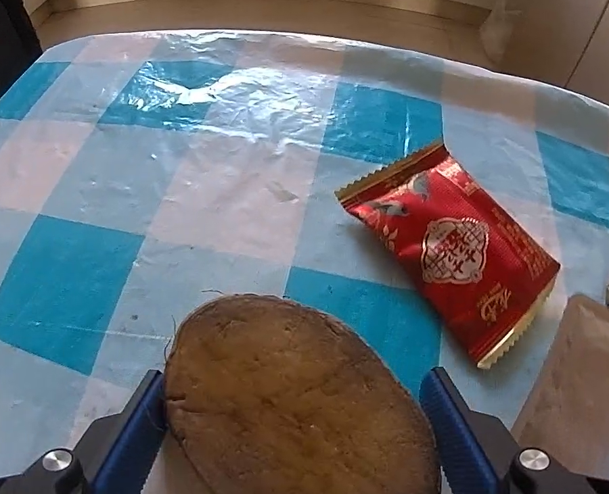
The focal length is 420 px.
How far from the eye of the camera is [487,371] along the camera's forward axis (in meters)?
0.13

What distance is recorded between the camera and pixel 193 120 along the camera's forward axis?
187 millimetres

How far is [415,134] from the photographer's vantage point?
18.9cm

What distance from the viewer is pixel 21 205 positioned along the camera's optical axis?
0.16 metres

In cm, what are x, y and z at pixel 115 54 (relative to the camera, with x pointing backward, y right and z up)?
(-22.0, -11.7, 12.2)

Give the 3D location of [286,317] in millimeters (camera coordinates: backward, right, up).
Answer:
(-106, -5, -18)

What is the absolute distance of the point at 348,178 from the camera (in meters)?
0.17

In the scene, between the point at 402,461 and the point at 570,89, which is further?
the point at 570,89

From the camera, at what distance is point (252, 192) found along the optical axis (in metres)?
0.17

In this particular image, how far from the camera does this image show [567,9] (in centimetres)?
71.3

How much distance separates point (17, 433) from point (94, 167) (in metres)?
0.12

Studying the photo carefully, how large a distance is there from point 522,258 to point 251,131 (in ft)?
0.42

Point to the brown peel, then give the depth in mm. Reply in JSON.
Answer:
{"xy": [303, 437], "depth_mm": 89}

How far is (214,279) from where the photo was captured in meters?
0.14

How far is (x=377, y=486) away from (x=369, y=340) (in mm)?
56

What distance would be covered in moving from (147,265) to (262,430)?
81 millimetres

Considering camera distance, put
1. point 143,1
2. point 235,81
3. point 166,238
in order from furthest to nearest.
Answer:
point 143,1, point 235,81, point 166,238

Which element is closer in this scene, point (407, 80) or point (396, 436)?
point (396, 436)
